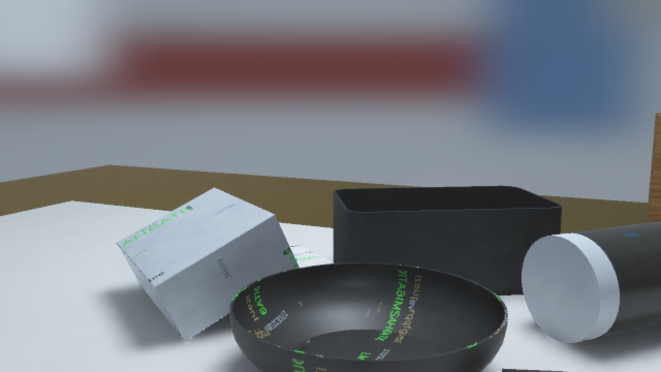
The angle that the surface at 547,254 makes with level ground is 90 degrees.
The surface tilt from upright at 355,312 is 57 degrees.
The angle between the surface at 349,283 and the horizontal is 68 degrees.
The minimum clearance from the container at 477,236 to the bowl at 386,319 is 4 centimetres.
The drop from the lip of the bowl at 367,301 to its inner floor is 3 centimetres.
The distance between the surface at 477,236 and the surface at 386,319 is 11 centimetres.
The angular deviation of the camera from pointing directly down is 81 degrees.
